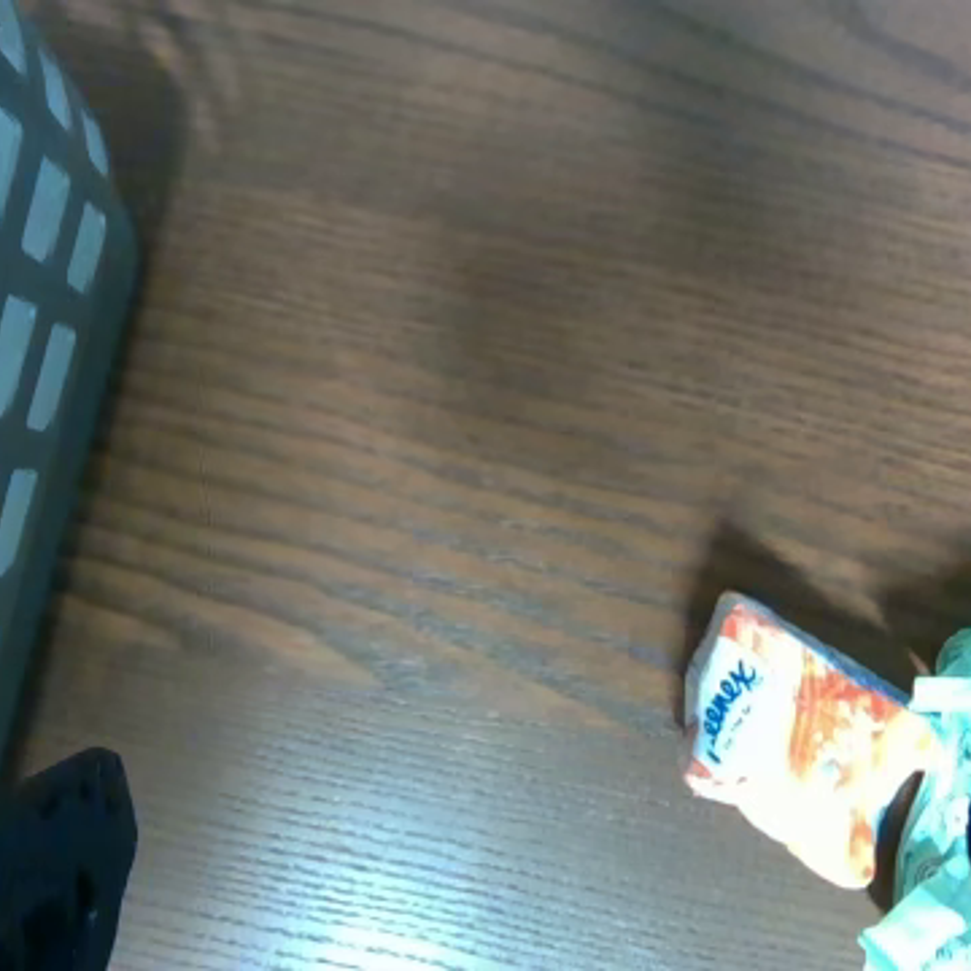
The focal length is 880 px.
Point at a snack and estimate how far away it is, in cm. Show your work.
Location: (807, 743)
Edges: (688, 678), (889, 800)
Span in pixels = sqrt((889 - 688)**2 + (800 - 678)**2) = 235 px
Real span ~ 5.7 cm
Depth = focal length * real span / span in pixels = 880 * 5.7 / 235 = 21.3 cm
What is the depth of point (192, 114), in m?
0.272
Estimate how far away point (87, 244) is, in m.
0.218
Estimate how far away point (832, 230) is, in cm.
27.2
